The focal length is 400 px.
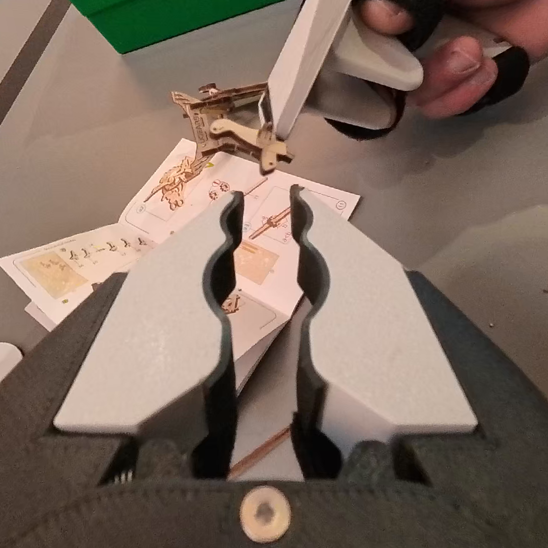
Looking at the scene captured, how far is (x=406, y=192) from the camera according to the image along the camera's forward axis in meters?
0.24

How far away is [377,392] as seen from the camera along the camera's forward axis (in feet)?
0.23

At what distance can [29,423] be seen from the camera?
0.07 meters

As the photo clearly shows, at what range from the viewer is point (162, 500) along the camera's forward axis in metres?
0.05

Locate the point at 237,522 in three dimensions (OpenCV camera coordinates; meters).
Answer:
(-0.004, 0.030, 0.052)

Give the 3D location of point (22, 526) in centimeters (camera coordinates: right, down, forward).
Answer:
(-3.2, 3.2, 5.4)

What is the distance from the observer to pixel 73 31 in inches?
18.45

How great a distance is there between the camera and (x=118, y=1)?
351 millimetres

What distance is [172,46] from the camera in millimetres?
389

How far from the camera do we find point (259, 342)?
8.76 inches

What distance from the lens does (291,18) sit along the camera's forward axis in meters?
0.35

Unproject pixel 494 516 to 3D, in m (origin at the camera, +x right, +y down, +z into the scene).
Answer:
(0.029, 0.031, 0.056)
